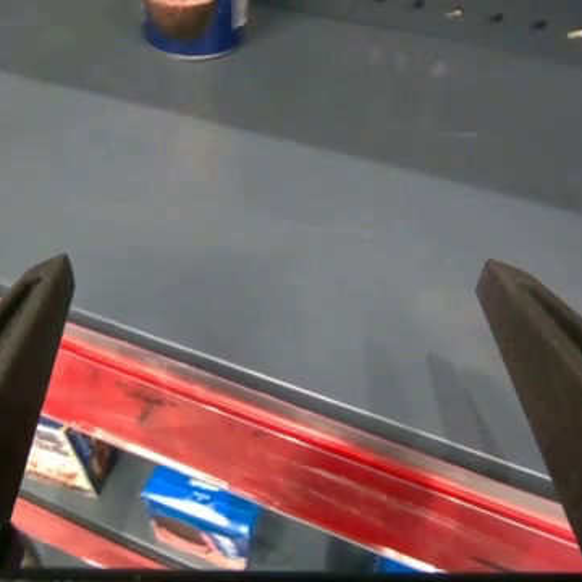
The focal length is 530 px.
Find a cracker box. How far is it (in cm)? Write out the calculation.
Position in the image: (202, 518)
Opposite edges: (143, 494), (250, 540)
Size in pixels = sqrt((250 - 143)^2 + (540 - 494)^2) = 116 px
Actual size ≈ 9.8 cm
Distance from the camera = focal length * actual size / size in pixels = 530 * 9.8 / 116 = 44.8 cm
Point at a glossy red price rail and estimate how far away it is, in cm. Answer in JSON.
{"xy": [379, 493], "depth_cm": 16.4}
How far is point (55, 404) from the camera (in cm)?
19.5
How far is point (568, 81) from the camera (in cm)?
28.2
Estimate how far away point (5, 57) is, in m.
0.294
